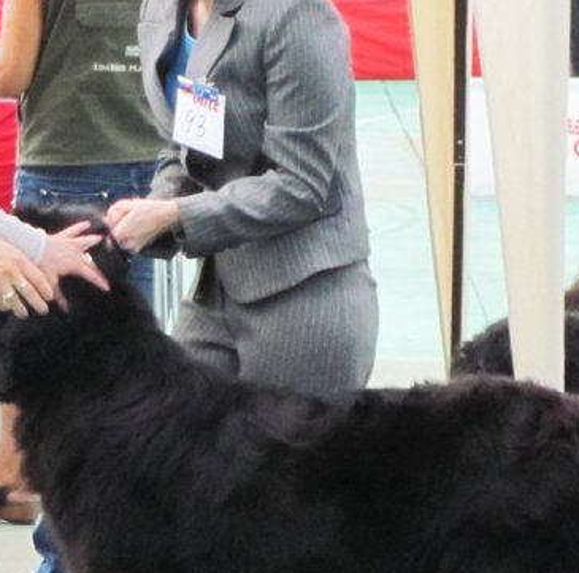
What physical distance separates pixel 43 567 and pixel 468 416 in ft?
13.7

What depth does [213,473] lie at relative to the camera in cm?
781

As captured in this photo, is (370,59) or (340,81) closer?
(340,81)

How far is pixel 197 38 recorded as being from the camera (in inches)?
329

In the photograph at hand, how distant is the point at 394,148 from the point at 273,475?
70.8ft

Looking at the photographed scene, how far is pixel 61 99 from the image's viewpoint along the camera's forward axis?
473 inches

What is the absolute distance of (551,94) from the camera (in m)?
7.86

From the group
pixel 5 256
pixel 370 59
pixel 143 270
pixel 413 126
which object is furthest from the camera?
pixel 370 59

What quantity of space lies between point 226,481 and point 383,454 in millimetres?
300

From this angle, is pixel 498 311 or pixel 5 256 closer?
pixel 5 256

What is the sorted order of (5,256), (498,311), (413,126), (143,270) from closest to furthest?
1. (5,256)
2. (143,270)
3. (498,311)
4. (413,126)

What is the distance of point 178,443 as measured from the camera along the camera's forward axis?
7.82m

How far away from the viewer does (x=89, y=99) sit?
12.0 metres

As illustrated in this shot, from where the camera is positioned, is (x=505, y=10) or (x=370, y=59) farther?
(x=370, y=59)

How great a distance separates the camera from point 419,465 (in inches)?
304

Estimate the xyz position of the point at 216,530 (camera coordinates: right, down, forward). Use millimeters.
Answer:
(-136, 455, 7806)

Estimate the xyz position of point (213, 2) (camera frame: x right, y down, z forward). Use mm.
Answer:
(-149, -557, 8232)

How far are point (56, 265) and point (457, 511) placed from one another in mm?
876

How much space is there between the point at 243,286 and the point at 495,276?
12.9 m

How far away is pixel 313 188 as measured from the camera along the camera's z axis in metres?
8.09

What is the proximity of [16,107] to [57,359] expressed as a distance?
18.8 ft

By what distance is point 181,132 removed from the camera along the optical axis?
27.2 ft

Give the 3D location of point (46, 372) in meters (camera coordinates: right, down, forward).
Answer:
(-0.46, 0.16, 7.88)
